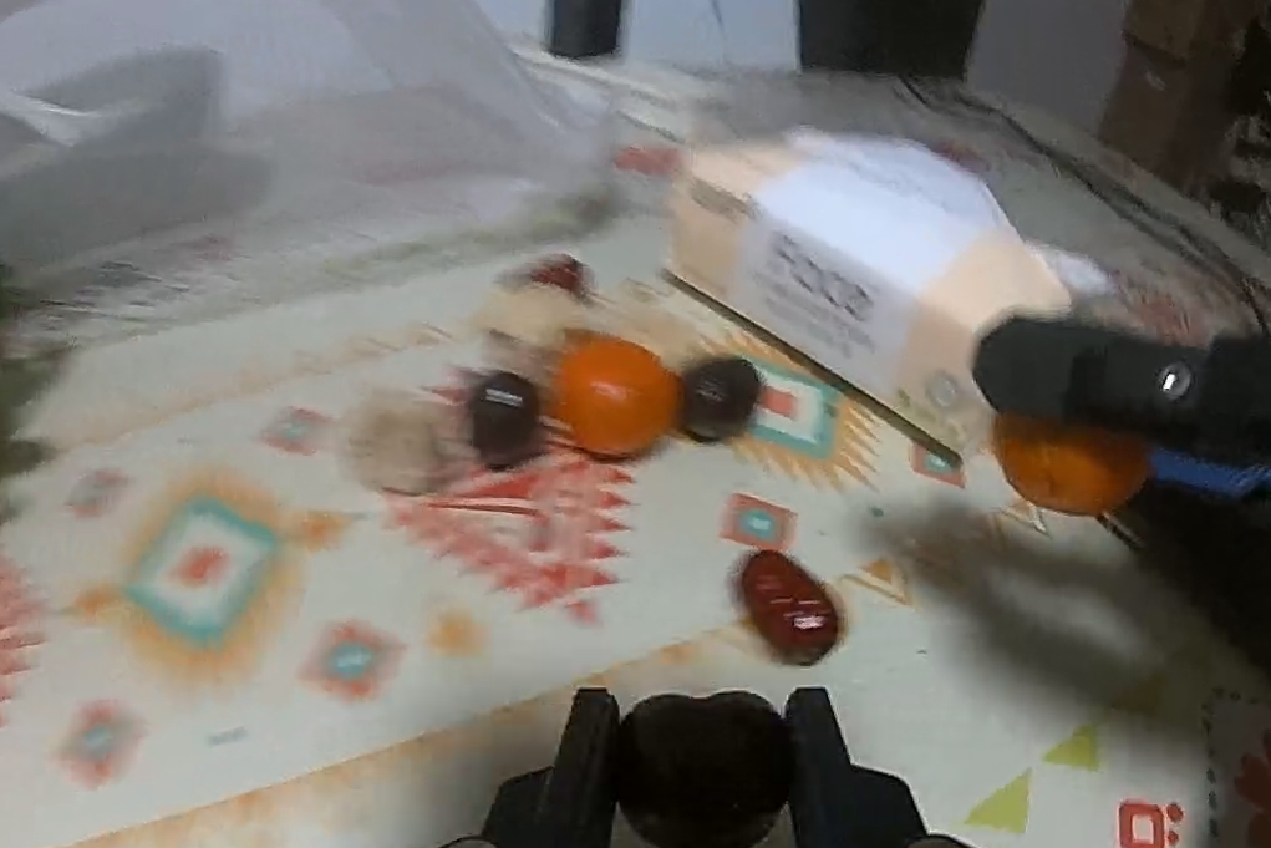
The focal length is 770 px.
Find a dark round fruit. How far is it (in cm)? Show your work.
Location: (721, 391)
Edge pixels: (722, 358), (722, 440)
Span in the image = 440 - 358 = 82 px
Actual span: about 2.4 cm
Distance = focal length * actual span / span in the image = 770 * 2.4 / 82 = 22.5 cm
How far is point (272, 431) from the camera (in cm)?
21.2
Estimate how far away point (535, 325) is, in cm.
21.6
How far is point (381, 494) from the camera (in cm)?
20.1
